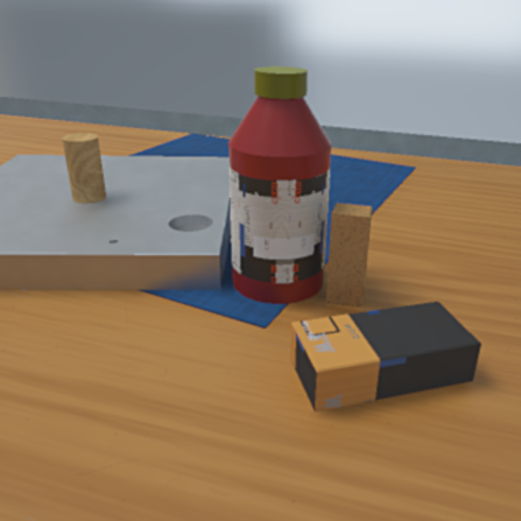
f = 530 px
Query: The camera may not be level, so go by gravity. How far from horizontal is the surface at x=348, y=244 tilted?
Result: 90°
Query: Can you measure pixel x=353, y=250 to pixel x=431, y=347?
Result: 8 centimetres
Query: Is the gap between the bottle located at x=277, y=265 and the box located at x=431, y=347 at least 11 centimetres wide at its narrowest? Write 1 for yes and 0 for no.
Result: 0
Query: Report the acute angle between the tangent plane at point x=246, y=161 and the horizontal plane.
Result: 90°
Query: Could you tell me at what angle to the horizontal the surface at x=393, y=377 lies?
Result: 90°
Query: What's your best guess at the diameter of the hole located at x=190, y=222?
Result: 3 centimetres
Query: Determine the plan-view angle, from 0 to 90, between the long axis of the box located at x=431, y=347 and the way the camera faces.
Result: 77°
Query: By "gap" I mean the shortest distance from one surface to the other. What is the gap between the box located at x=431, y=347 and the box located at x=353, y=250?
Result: 4 centimetres
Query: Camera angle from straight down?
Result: 63°
